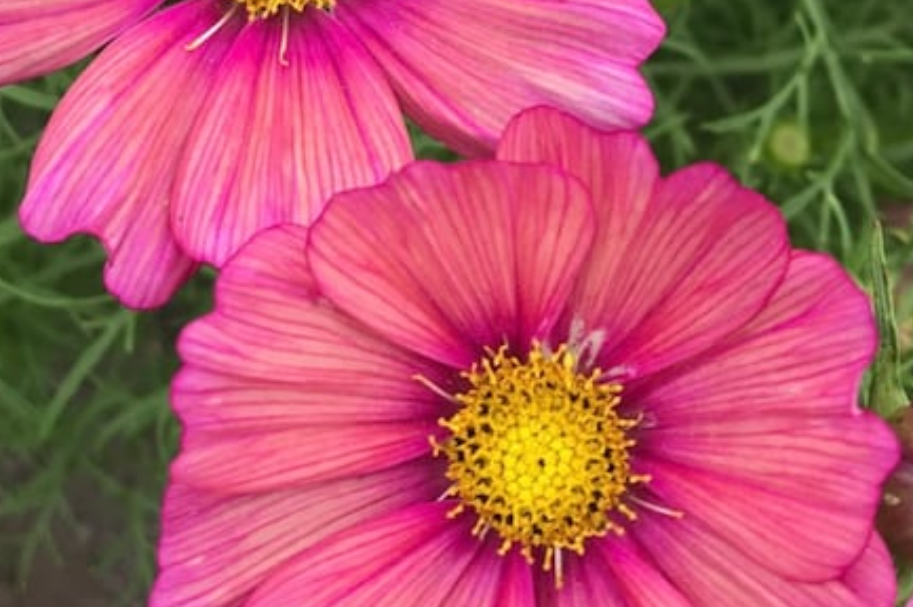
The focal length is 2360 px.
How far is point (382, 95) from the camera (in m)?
0.241
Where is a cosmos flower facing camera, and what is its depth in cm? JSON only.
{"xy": [530, 405], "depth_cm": 23.8}
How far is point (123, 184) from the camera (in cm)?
23.5
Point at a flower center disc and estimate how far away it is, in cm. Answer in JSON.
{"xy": [538, 452], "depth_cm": 23.7}
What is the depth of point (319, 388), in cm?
22.8
